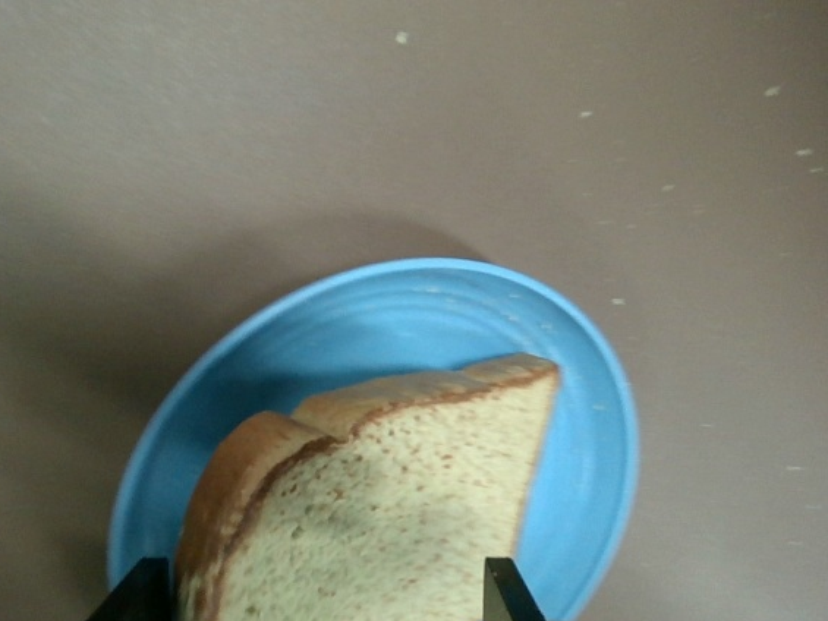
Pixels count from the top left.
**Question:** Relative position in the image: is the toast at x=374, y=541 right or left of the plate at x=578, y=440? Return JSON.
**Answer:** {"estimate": "left"}

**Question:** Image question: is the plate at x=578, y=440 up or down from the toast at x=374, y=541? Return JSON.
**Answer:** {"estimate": "up"}

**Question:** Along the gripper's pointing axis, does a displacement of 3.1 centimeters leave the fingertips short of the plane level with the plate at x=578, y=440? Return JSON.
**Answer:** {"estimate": true}

